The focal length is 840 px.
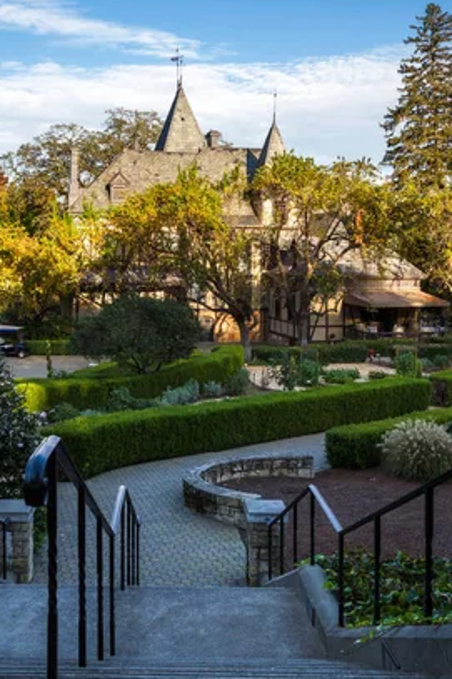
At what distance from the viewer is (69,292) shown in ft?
132

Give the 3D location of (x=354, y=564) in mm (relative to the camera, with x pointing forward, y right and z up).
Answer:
(6612, 1023, -1792)

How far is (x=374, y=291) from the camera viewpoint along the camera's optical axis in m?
42.3

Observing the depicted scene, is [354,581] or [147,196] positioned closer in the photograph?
[354,581]

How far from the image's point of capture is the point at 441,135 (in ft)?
173

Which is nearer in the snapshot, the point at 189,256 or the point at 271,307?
the point at 189,256

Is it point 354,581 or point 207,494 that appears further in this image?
point 207,494

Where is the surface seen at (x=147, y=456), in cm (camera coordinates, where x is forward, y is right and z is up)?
(1703, -159, -237)

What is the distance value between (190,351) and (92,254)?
1539cm

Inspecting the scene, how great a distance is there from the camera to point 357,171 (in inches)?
1360

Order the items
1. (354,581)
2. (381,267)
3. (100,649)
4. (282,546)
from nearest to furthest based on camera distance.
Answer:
(100,649), (354,581), (282,546), (381,267)

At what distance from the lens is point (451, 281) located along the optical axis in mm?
40360

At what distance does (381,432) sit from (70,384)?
9.99 m

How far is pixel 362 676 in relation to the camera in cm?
370

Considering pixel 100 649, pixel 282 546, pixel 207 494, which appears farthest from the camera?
pixel 207 494

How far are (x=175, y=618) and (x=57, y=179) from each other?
5735 cm

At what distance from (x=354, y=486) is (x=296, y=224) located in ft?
78.3

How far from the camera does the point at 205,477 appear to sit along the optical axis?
568 inches

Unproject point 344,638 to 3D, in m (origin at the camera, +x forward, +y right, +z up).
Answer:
(4.79, 0.69, -1.73)

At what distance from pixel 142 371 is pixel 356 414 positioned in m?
7.59

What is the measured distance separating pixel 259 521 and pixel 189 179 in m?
29.3

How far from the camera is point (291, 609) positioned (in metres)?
6.25

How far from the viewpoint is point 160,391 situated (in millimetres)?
24819
